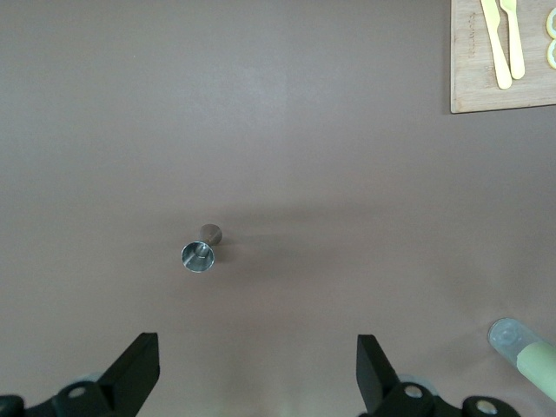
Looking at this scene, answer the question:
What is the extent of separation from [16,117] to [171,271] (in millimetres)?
357

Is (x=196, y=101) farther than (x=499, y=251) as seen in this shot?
No

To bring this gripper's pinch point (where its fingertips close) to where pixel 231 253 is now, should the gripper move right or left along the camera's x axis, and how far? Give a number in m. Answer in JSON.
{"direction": "left", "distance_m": 0.080}

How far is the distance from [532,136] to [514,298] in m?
0.315

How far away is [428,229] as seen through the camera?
623mm

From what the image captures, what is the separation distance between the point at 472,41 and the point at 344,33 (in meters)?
0.209

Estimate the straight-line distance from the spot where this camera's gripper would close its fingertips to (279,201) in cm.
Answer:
44.0

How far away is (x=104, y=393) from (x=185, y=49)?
539 mm

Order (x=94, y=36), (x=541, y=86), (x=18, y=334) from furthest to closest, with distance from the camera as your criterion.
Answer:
1. (x=18, y=334)
2. (x=541, y=86)
3. (x=94, y=36)

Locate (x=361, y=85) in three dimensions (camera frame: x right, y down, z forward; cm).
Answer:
(13.5, -21.2, 56.0)

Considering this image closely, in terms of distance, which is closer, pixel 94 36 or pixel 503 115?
pixel 94 36

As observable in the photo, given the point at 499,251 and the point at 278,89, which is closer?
the point at 278,89

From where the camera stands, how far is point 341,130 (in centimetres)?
57.5

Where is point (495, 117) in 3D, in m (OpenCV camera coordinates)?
(0.375, -0.165, 0.583)

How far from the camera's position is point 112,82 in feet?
1.767

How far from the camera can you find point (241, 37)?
534 millimetres

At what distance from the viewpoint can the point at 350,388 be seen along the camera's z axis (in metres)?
0.692

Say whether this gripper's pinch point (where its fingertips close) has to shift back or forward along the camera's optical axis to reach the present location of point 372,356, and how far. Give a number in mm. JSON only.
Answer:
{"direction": "back", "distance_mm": 37}

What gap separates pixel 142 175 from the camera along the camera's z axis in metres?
0.575

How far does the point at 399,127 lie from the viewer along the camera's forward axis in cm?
57.9

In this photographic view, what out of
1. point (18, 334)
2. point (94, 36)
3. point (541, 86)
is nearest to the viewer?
point (94, 36)

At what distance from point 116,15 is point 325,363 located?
2.357ft

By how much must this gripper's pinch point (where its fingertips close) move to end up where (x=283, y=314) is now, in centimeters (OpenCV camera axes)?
(1.5, 13.3, 48.2)

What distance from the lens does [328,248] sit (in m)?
0.622

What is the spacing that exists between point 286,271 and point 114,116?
15.66 inches

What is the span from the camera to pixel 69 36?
0.521m

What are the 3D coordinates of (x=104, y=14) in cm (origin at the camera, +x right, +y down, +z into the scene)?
(-27.4, -30.7, 51.7)
